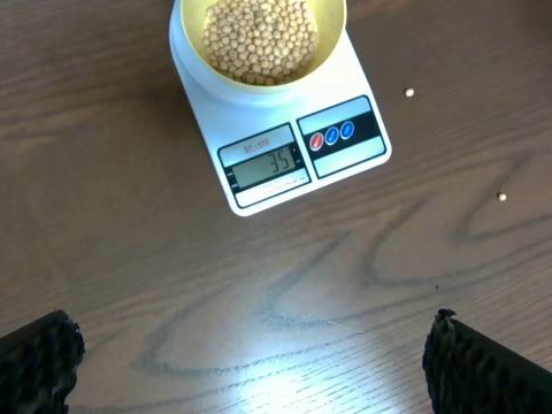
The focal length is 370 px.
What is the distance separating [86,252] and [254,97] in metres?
0.196

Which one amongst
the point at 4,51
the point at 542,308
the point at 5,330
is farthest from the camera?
the point at 542,308

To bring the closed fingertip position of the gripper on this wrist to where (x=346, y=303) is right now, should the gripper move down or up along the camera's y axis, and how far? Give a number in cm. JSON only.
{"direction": "down", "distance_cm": 5.1}

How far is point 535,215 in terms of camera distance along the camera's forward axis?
1.171ft

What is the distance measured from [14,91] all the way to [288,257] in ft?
0.945

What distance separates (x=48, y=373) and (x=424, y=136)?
1.139 feet

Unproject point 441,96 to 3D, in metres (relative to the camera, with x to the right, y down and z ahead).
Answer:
(0.155, -0.105, 0.359)

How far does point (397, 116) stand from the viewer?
0.353 metres

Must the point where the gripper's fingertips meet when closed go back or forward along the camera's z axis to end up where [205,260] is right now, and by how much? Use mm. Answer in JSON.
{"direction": "forward", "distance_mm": 230}

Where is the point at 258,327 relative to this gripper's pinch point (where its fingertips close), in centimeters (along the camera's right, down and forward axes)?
(-1.0, 7.1, 22.9)

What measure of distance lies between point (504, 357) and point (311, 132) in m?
0.266

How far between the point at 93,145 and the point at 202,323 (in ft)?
0.608

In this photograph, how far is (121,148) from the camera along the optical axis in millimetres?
327

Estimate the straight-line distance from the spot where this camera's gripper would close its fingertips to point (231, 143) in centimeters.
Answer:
23.9

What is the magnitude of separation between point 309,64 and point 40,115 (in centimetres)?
24.1

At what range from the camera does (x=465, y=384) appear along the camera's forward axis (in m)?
0.086

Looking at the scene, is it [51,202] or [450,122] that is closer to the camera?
[51,202]

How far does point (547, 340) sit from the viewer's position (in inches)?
13.66

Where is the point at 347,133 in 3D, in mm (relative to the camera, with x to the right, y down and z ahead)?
(62, -63, 328)

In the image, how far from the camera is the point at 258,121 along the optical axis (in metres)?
0.318

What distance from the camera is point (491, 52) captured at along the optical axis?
1.208 ft

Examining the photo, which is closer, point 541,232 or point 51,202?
point 51,202

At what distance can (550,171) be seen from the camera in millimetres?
362

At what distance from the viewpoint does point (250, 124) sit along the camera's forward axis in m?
0.317

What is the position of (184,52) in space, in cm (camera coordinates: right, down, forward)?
(-6.7, -11.4, 27.1)

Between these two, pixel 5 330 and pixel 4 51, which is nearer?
pixel 5 330

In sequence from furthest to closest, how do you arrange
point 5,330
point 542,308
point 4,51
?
point 542,308, point 4,51, point 5,330
